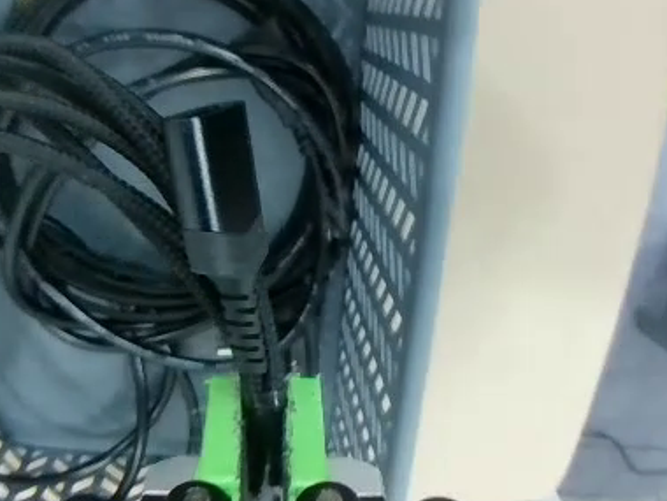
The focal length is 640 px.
- How far would I have to move to get from the spot at (x=165, y=85) to the spot at (x=292, y=4) in a straight line? In mm, please.
- Roughly 64 millimetres
- How far would I have to move to get from the spot at (x=523, y=32) to the spot at (x=513, y=477) in a straight line? In mm, please.
- Roughly 275 millimetres
- How far would I have to move to get from the spot at (x=504, y=134) to the spot at (x=408, y=329) in a straight line? In mm, please.
- Roughly 145 millimetres
- depth of the spot at (x=299, y=354)
In mm, please.
- Roughly 309 millimetres
